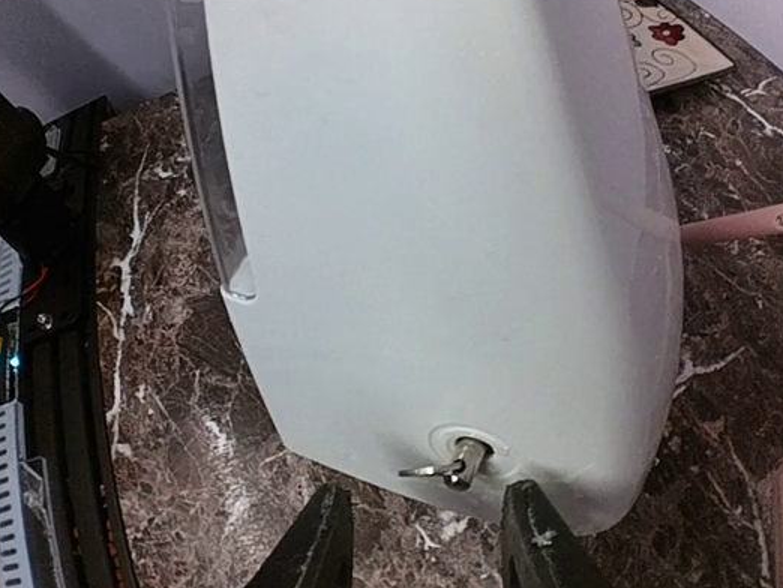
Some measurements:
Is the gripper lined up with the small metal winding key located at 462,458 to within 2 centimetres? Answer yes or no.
yes
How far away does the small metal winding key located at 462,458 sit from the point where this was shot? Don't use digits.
ten centimetres
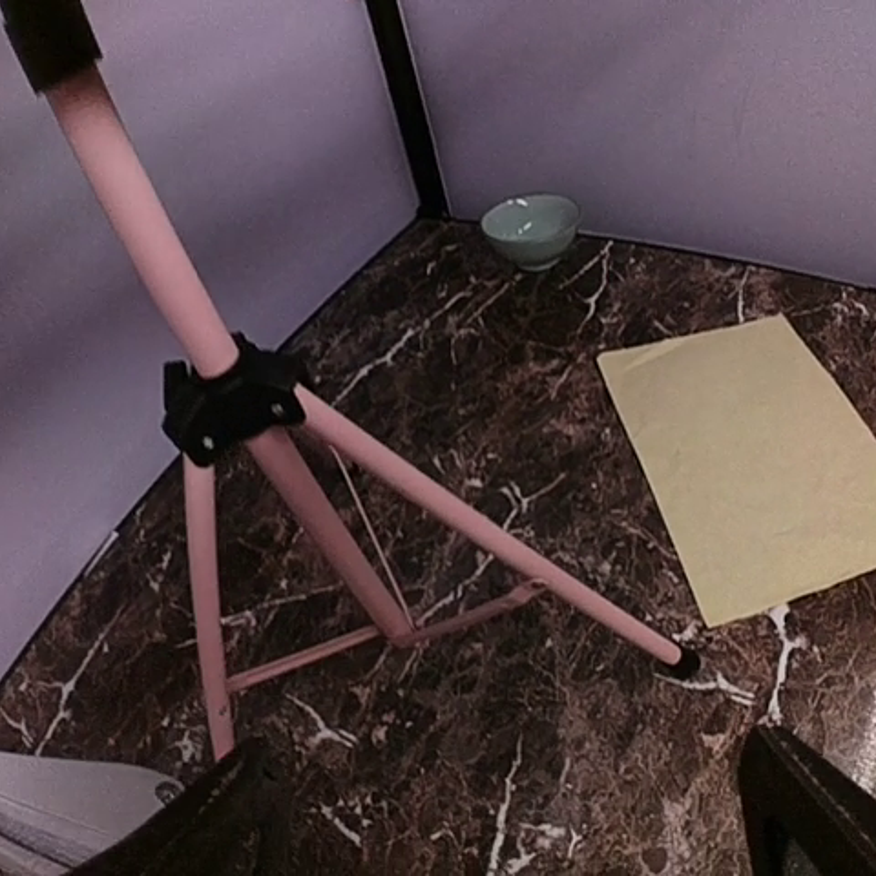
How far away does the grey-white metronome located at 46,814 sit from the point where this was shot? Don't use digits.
twenty-three centimetres
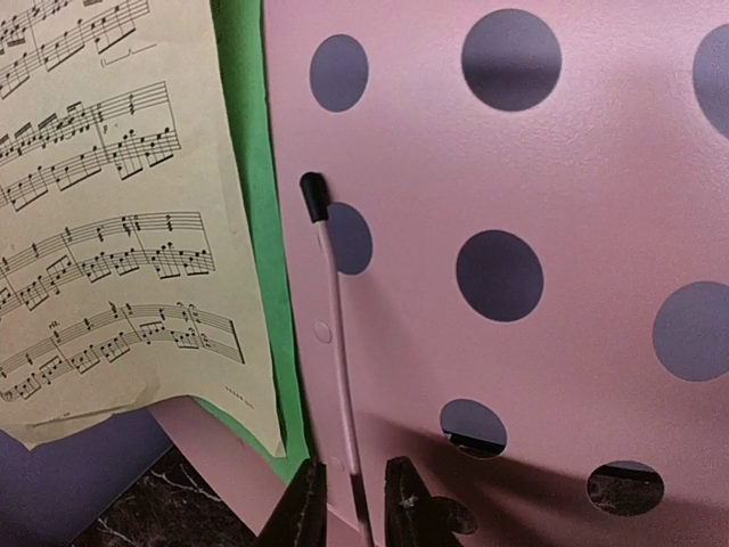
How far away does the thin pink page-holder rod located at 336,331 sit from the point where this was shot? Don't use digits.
ten centimetres
